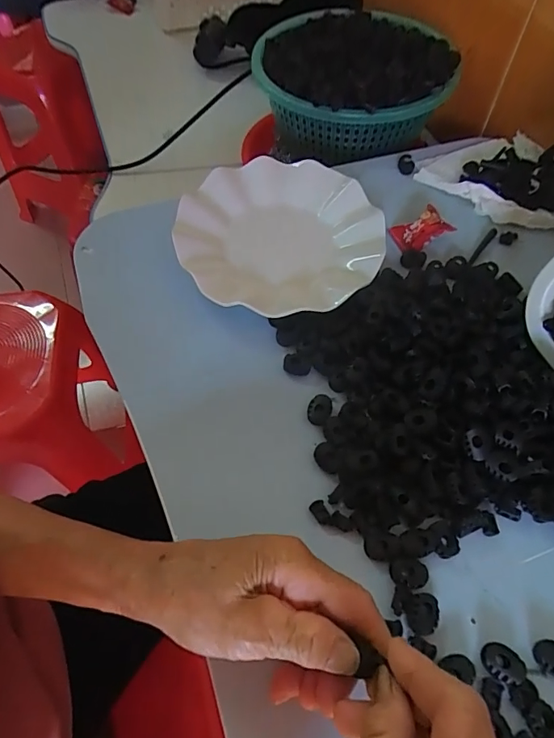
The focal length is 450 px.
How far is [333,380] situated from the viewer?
342 millimetres

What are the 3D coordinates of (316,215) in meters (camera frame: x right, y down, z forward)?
(0.038, -0.145, 0.427)

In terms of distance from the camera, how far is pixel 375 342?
0.337 meters

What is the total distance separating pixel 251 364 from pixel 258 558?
6.94 inches

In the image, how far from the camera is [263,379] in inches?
14.33

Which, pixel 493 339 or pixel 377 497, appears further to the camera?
pixel 493 339

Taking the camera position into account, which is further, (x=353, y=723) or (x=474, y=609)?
(x=474, y=609)

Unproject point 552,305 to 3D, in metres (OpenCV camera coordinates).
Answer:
(0.207, -0.047, 0.338)

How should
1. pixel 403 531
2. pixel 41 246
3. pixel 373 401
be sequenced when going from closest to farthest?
pixel 403 531
pixel 373 401
pixel 41 246

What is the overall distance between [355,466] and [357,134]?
14.40 inches

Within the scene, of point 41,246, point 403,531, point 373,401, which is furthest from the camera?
point 41,246

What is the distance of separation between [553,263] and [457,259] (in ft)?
0.299

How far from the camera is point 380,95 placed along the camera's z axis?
44.7 cm

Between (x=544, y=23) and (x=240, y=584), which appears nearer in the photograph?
(x=240, y=584)

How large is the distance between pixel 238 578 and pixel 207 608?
0.019 m

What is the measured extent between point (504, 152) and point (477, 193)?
0.246 ft

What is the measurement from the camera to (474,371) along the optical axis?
0.320 metres

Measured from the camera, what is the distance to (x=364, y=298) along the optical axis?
36.7cm

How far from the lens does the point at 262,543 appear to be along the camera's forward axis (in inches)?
9.23

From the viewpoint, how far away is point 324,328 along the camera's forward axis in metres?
0.357

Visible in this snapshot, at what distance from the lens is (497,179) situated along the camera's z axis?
44.5cm

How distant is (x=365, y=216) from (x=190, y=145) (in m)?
0.286

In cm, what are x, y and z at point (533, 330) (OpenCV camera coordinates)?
(19.2, -2.9, 33.9)
